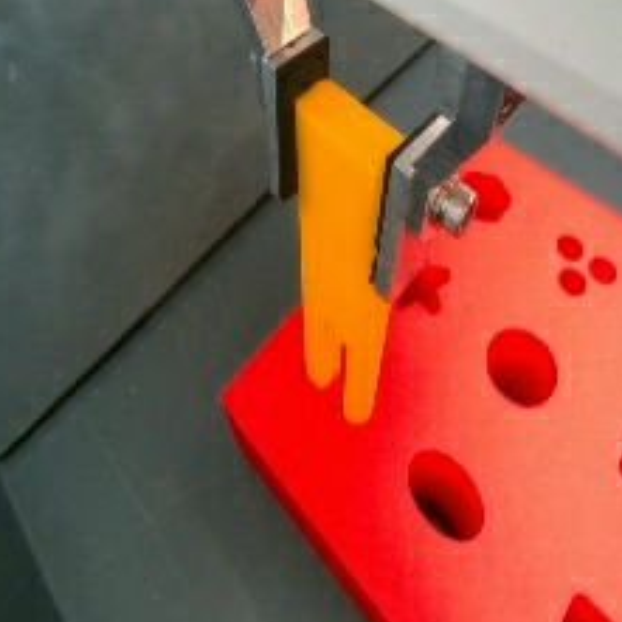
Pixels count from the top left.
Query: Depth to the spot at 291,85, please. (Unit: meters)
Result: Maybe 0.133 meters.
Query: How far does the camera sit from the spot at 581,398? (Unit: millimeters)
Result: The camera is 219 millimeters from the spot at 581,398.
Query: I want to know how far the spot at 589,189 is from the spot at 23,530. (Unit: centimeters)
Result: Somewhere around 44.3 centimeters.
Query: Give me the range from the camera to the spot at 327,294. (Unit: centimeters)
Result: The camera is 17.5 centimeters from the spot at 327,294.
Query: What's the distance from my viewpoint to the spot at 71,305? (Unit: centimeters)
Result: The camera is 29.4 centimeters from the spot at 71,305.
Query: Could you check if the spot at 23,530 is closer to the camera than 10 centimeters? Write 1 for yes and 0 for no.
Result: 0
